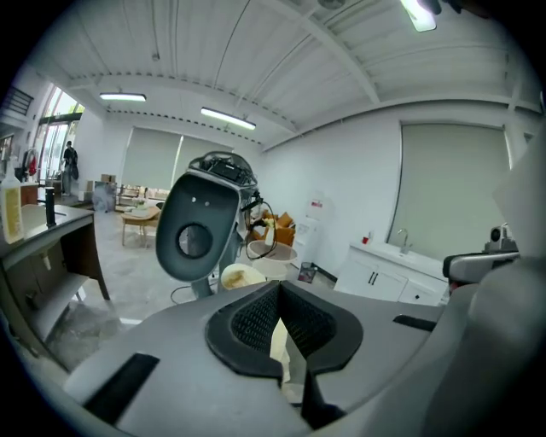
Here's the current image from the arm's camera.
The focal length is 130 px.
Seen from the camera, of point (341, 109) and point (269, 160) the further one is point (269, 160).
Point (229, 201) appears at a camera distance of 0.56 m.
Subtracting the depth of point (194, 294) from that of point (276, 151) gives 2.61 m.
The image puts point (333, 119) at a depth of 1.85 m.
